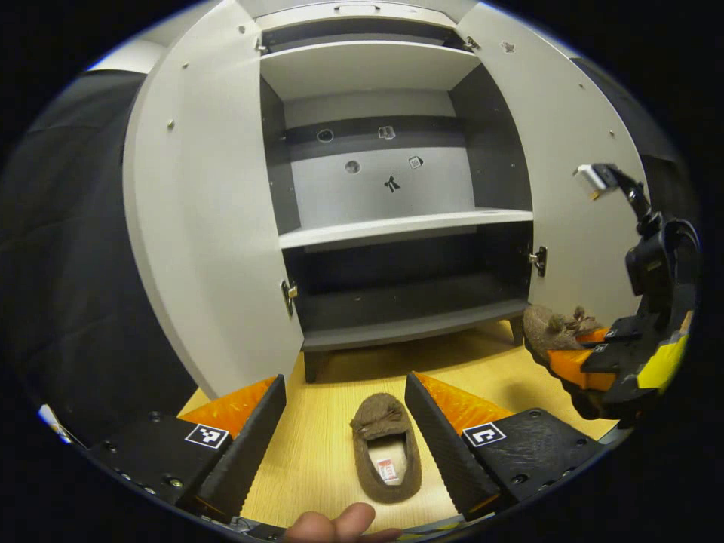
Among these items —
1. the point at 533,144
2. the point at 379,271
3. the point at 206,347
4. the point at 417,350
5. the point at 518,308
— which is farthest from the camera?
the point at 379,271

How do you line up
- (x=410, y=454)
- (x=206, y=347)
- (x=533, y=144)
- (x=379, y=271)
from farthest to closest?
1. (x=379, y=271)
2. (x=533, y=144)
3. (x=410, y=454)
4. (x=206, y=347)

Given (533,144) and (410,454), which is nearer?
(410,454)

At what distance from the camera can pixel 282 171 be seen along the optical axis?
1.525 ft

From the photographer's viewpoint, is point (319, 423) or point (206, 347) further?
point (319, 423)

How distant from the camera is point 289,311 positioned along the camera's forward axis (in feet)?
1.184

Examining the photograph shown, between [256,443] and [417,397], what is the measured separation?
0.088 metres

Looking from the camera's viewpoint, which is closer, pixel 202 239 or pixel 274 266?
pixel 202 239

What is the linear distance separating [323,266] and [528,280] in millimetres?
492

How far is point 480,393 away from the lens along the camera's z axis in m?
0.341

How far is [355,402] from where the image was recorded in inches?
14.82

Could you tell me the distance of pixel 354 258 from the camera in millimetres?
631

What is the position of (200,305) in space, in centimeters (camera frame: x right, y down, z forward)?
(-12.3, 2.9, 15.4)

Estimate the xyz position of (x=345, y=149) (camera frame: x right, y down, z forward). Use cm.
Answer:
(-3.9, -36.3, 55.9)

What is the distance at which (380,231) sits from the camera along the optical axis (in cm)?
34.7

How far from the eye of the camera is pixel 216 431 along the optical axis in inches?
2.36

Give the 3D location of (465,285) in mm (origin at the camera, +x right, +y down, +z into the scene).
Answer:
(243, 36, 528)

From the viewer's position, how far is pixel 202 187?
166 mm

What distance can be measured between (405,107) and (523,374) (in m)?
0.796

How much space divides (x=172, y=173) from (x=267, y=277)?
0.201m

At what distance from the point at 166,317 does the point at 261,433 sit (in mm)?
103

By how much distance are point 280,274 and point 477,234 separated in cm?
52.4

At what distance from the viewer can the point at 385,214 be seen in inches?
24.07
